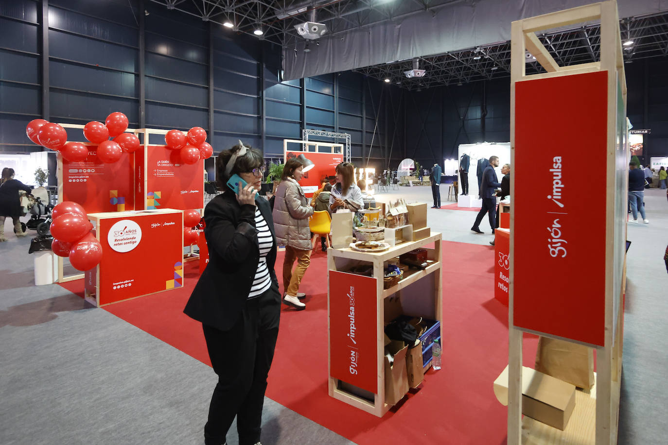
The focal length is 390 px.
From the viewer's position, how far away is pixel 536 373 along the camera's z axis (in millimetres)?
1754

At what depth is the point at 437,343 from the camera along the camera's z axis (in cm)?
256

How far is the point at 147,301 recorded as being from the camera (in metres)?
4.03

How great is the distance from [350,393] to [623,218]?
197cm

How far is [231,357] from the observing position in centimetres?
157

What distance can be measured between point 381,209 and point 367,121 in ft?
71.0

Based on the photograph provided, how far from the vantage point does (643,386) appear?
7.70 feet

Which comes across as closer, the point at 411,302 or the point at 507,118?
the point at 411,302

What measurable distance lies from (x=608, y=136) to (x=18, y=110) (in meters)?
14.0

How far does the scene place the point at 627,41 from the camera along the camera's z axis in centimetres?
1443

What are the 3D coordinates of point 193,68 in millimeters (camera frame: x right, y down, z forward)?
(-5287, -5780, 14516)

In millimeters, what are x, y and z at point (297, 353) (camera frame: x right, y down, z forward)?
(-271, 970, 2850)

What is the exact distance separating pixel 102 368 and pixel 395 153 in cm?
2496

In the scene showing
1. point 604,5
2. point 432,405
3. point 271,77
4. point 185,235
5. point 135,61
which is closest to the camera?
point 604,5

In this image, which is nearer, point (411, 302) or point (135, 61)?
point (411, 302)

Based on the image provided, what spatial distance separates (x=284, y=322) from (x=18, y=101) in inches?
474

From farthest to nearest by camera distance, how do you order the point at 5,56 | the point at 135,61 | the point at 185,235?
the point at 135,61 > the point at 5,56 > the point at 185,235

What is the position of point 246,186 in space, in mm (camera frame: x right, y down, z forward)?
(-357, -148, 1580)

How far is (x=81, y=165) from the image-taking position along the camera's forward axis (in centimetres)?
457

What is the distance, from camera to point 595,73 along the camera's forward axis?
123 centimetres

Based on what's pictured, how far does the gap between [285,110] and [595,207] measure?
17756mm

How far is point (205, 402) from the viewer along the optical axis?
2.24 meters
